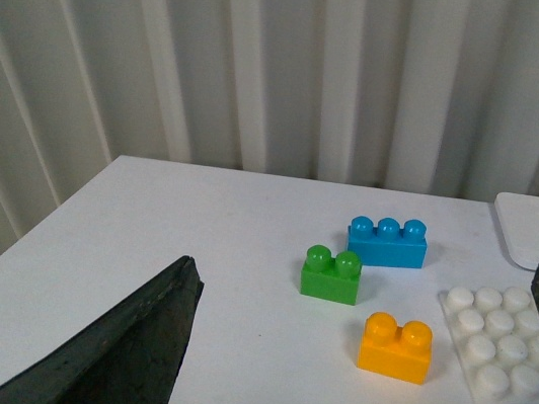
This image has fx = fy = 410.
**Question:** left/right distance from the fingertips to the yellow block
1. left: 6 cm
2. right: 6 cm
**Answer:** 2. right: 6 cm

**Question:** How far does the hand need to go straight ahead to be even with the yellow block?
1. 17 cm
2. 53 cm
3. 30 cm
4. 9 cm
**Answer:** 1. 17 cm

